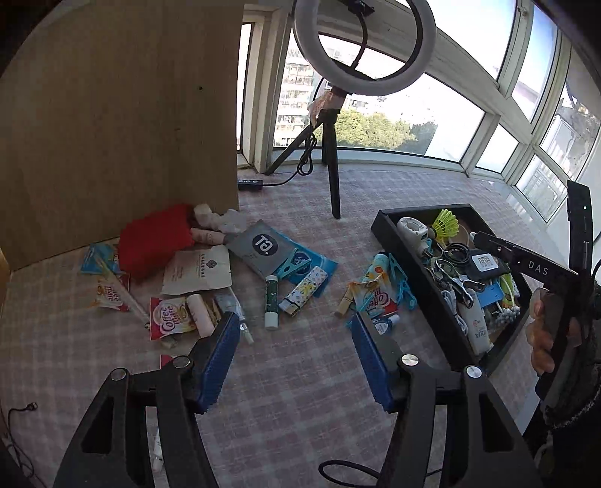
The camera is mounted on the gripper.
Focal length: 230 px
The spot at pixel (275, 312) appears at a camera distance of 0.267 metres.
Of the pair the spot at pixel (187, 363) and the spot at pixel (245, 394), the one farther out is the spot at pixel (245, 394).
Ranking the spot at pixel (151, 237) and the spot at pixel (394, 360) by depth, the farther comes out as the spot at pixel (151, 237).
Seen from the camera, the spot at pixel (209, 305) lies at a depth of 0.259 metres.
Taking depth into account, the spot at pixel (187, 363) and the spot at pixel (275, 312) are 0.198 metres apart.
In camera coordinates, the spot at pixel (246, 282) has a depth of 0.299 metres.
